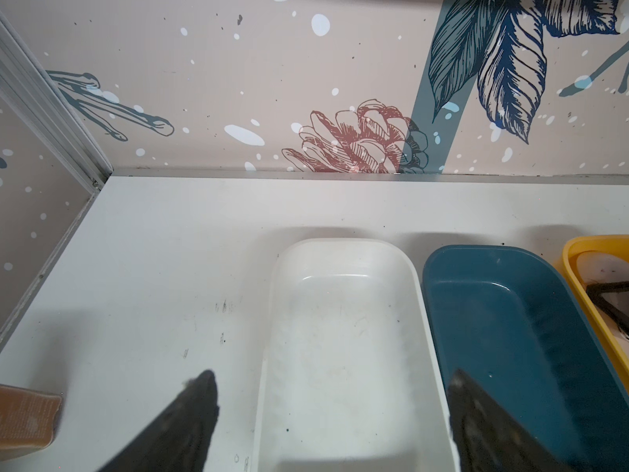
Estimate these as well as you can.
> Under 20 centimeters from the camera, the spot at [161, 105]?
no
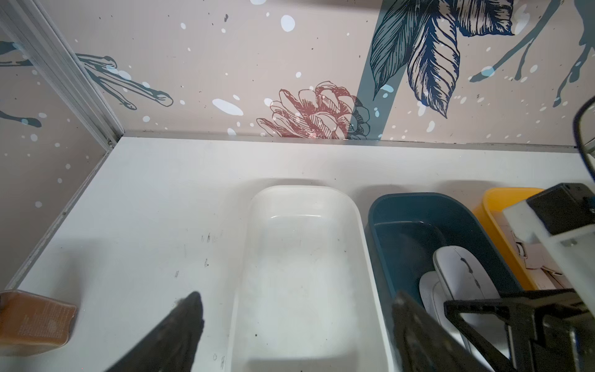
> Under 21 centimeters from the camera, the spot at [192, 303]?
yes
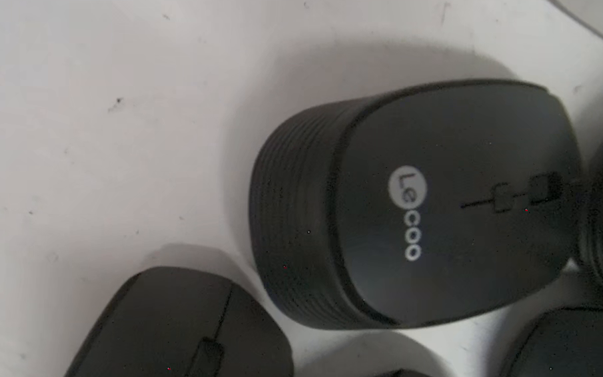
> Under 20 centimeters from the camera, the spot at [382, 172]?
yes
